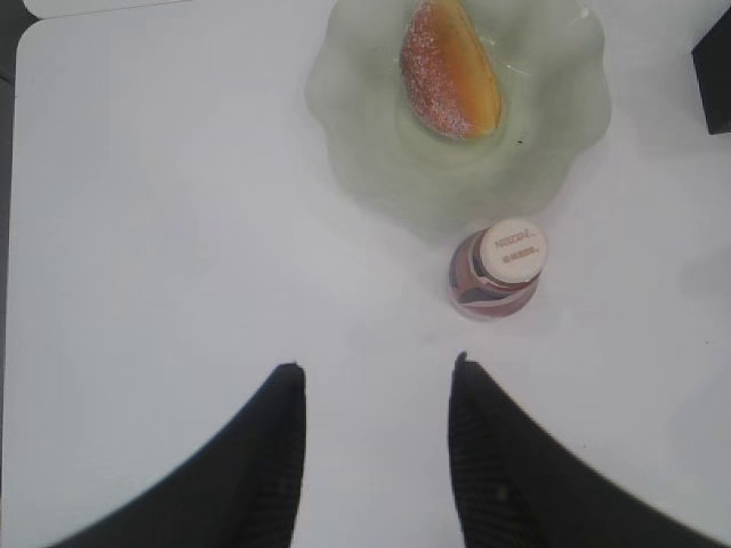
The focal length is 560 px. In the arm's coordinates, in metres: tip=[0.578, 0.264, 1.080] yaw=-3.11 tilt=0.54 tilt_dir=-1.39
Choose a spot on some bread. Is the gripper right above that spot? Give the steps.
Bread: at (450, 82)
Going straight down, the gripper lands at: (408, 366)
Error right in the image ≈ 0.032 m
Error up in the image ≈ 0.200 m
Image right, in the arm's axes = (cos(yaw), sin(yaw)) = (cos(-3.11), sin(-3.11)) = (-1.000, -0.032)
Image up, in the arm's axes = (-sin(yaw), cos(yaw)) = (0.032, -1.000)
Move = error right * image right + error up * image up = 0.032 * (-1.000, -0.032) + 0.200 * (0.032, -1.000) = (-0.026, -0.201) m
New position = tip + move = (0.578, 0.264) + (-0.026, -0.201) = (0.552, 0.063) m
Length of the move = sqrt((-0.026)^2 + (-0.201)^2) = 0.203 m
Lined up (within 0.02 m)? 0.203 >= 0.02, so no
